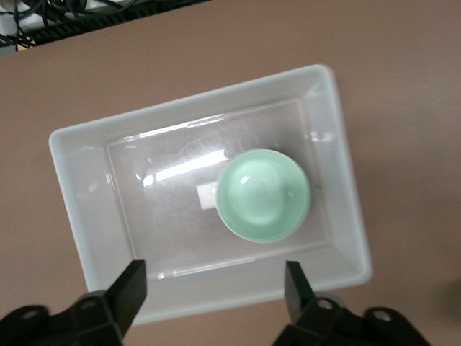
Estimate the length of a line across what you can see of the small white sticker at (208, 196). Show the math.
Physical span ≈ 3.5 cm
Edges: (206, 184), (211, 207)
Apparent span = sqrt((211 - 206)^2 + (207 - 184)^2) = 24 px
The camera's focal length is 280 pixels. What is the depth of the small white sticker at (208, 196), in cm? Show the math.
Depth = focal length * physical span / apparent span = 280 * 3.5 / 24 = 40.8 cm
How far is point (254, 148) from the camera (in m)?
0.40
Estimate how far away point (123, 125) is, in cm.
34.2
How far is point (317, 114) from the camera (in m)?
0.35
